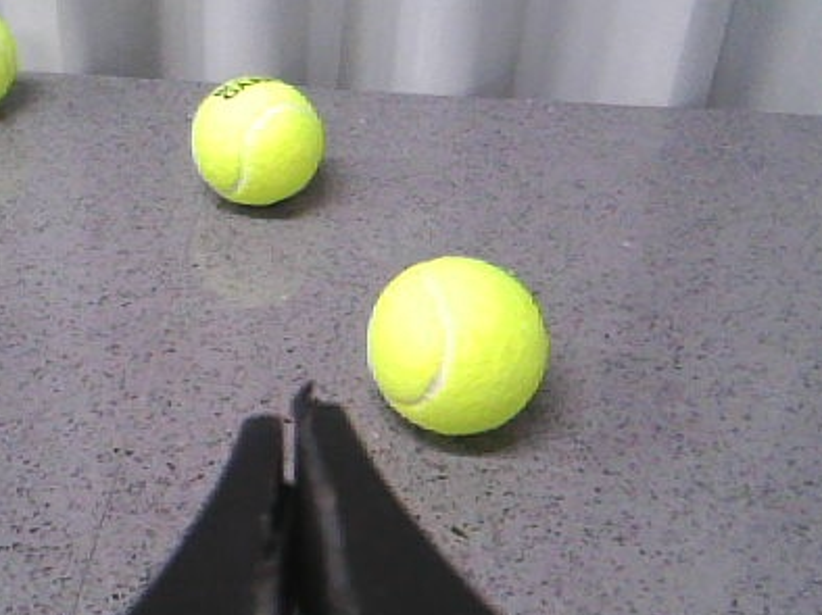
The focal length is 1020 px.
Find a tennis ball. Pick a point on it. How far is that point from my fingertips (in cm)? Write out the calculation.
Where the fingertips would meet: at (303, 486), depth ≈ 11.7 cm
Tennis ball: at (455, 347), depth ≈ 36.5 cm
Forward = object depth − fingertip depth = 36.5 − 11.7 = 24.8 cm
Right of the fingertips ≈ 6.0 cm
Down from the fingertips ≈ 1.8 cm
Distance = √(forward² + right² + down²) = √(24.8² + 6.0² + 1.8²) = 25.6 cm
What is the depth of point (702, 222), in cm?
53.9
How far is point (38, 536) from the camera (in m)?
0.350
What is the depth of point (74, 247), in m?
0.501
